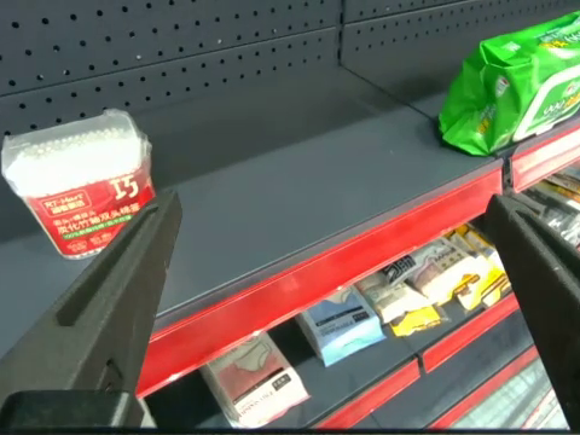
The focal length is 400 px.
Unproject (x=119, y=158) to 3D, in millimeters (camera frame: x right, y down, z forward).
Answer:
(-126, -43, 299)

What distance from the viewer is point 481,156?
410 mm

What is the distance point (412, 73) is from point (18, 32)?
49.5 centimetres

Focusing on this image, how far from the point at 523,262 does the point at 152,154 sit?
0.410 m

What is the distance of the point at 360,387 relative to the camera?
2.166 ft

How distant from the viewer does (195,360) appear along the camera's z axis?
29.8cm

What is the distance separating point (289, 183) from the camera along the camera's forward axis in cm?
39.3

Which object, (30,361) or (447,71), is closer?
(30,361)

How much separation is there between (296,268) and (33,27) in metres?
0.384

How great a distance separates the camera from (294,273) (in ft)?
1.051

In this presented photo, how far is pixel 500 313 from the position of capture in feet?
2.507

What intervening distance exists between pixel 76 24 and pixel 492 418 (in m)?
1.269

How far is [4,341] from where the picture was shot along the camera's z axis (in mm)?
279

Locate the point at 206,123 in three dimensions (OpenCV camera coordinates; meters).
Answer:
(-0.103, -0.115, 0.495)

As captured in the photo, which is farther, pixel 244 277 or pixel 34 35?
pixel 34 35

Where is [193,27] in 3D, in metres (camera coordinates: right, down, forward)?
(-0.120, -0.238, 0.506)

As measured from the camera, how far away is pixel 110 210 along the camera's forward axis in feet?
1.024

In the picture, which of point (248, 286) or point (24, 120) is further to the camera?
point (24, 120)

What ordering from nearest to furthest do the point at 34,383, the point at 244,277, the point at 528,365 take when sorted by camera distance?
the point at 34,383 < the point at 244,277 < the point at 528,365

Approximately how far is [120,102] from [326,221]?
0.327 meters

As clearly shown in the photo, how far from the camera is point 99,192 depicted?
29.9 centimetres

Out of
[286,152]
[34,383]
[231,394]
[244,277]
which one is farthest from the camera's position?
[231,394]
